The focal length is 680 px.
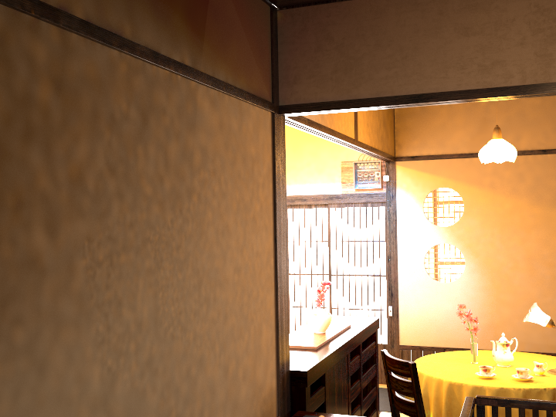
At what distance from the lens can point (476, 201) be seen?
7290mm

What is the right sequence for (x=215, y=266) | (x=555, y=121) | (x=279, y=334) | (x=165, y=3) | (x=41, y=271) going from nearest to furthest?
(x=41, y=271), (x=165, y=3), (x=215, y=266), (x=279, y=334), (x=555, y=121)

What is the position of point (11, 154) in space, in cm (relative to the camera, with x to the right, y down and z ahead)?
(-72, -15, 181)

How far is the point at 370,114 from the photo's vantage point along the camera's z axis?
6.36m

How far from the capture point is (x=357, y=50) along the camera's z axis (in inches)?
148

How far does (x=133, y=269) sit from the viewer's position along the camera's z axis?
2.40 metres

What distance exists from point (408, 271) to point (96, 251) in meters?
5.72

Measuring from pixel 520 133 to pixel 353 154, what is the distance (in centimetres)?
173

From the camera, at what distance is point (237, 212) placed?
10.9 feet

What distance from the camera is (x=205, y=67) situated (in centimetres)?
301

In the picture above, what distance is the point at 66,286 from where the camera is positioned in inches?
79.9

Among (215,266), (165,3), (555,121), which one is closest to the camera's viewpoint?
(165,3)

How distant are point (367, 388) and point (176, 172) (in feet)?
12.5

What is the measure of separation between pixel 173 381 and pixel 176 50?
4.32 ft

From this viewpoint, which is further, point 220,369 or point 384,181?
point 384,181

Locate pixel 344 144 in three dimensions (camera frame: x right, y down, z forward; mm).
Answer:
(539, -523, 5661)

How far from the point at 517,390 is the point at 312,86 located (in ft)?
8.12

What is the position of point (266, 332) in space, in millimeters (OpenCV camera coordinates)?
(-65, 661, 3651)

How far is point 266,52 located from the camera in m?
3.75

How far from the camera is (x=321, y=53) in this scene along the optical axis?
12.5ft

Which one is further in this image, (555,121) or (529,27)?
(555,121)

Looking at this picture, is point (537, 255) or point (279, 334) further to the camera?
point (537, 255)

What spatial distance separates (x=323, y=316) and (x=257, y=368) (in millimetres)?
1606
